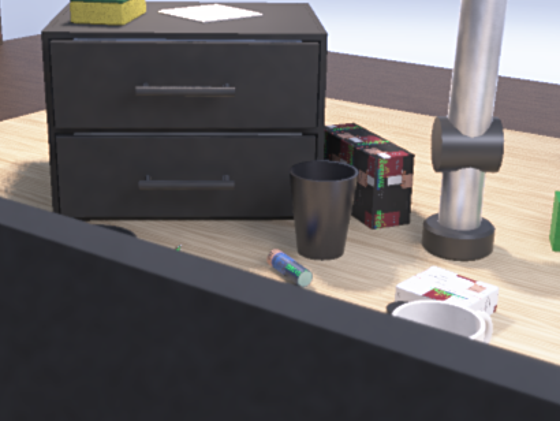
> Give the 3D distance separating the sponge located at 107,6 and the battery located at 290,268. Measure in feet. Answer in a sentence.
They're about 1.4 ft apart.
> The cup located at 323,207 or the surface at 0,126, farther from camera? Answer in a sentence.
The surface at 0,126 is the more distant one.
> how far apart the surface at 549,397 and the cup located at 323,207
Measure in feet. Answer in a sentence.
I'd say 2.9 ft.
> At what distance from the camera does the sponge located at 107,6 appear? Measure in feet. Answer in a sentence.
The depth is 4.0 ft.
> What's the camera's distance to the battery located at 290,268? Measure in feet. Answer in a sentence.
I'd say 3.6 ft.
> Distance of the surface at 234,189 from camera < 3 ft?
Nope.
